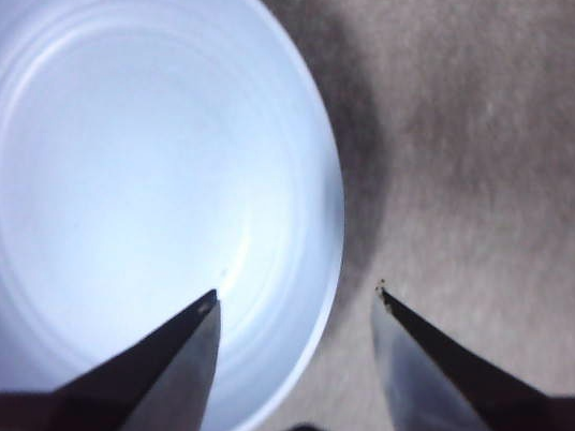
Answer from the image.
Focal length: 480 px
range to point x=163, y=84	20 centimeters
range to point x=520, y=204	16 centimeters
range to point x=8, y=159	23 centimeters
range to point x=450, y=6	17 centimeters
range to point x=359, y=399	19 centimeters
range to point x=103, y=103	21 centimeters
